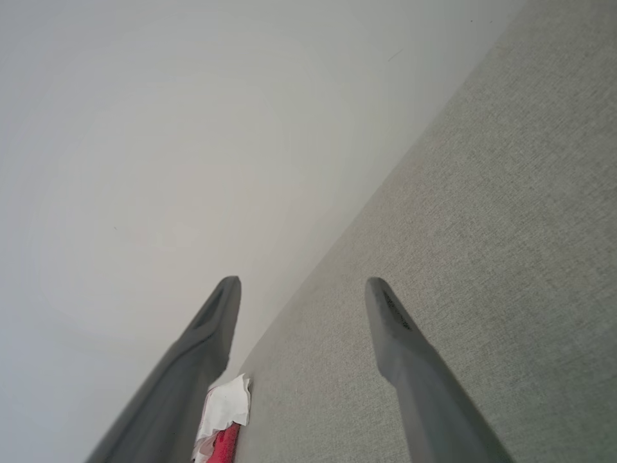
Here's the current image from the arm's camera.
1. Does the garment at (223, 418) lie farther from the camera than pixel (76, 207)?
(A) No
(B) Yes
A
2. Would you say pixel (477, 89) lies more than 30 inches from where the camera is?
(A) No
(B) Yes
A
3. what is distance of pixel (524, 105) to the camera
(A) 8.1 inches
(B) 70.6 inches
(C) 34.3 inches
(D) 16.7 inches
A
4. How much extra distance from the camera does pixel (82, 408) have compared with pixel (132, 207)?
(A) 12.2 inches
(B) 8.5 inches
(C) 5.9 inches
C
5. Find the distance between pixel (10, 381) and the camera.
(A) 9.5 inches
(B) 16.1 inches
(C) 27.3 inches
C
